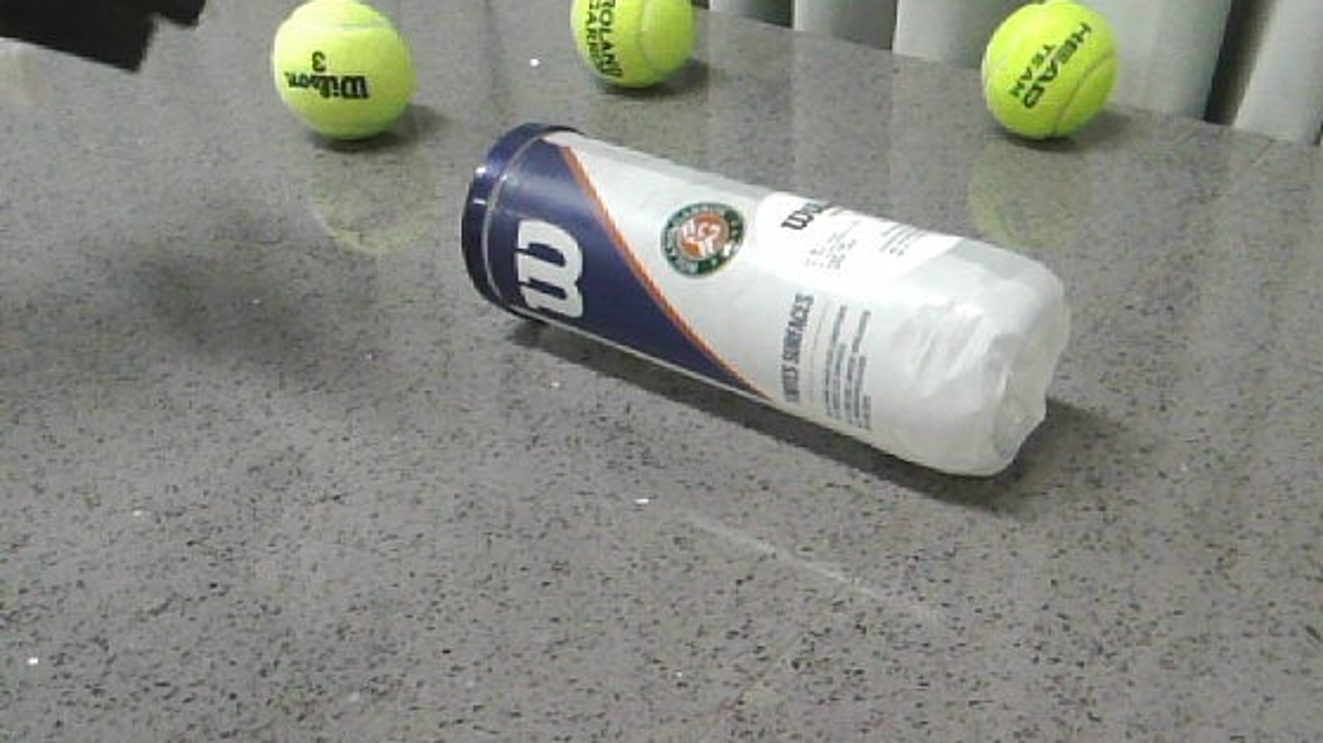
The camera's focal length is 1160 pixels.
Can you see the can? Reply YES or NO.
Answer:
YES
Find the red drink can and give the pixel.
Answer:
There isn't a red drink can in this view.
